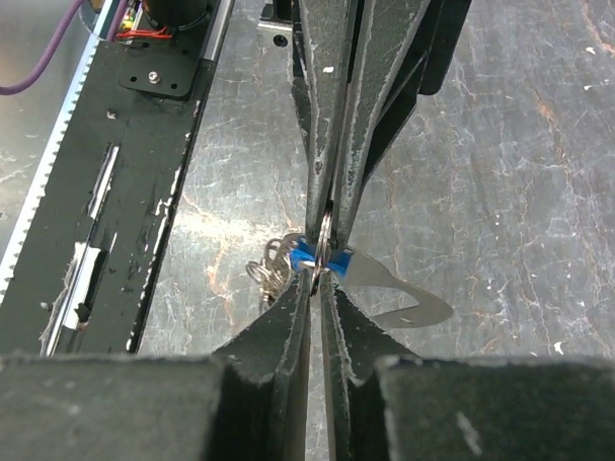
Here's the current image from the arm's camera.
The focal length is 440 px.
What's the depth of the surface at x=591, y=171 in this frame? [millimeters] Tell me briefly.
413mm or so.
Tell which is farther away: the surface at x=497, y=21 or the surface at x=411, y=277. Answer in a sentence.
That would be the surface at x=497, y=21.
Figure out the depth difference between the surface at x=40, y=237 and the closer surface at x=264, y=19
[millimeters] Answer in a sentence.
The surface at x=40, y=237 is 207mm farther back.
